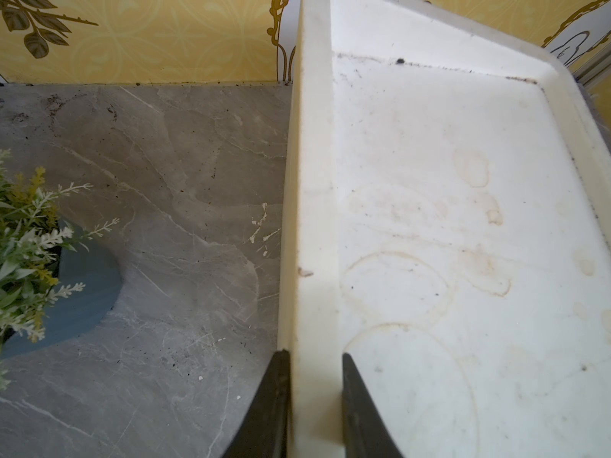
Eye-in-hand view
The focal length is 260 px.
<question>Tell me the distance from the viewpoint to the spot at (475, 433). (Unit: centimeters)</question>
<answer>Approximately 11.0 cm.</answer>
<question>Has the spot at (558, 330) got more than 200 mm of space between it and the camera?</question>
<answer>No</answer>
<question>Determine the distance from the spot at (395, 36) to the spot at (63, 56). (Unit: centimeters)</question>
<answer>I get 46.9 cm.</answer>
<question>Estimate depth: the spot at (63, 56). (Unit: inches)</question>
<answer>The depth is 14.2 in.</answer>
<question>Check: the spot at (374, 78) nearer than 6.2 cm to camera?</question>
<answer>No</answer>
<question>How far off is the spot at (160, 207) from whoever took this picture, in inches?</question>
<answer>Estimated at 13.8 in.</answer>
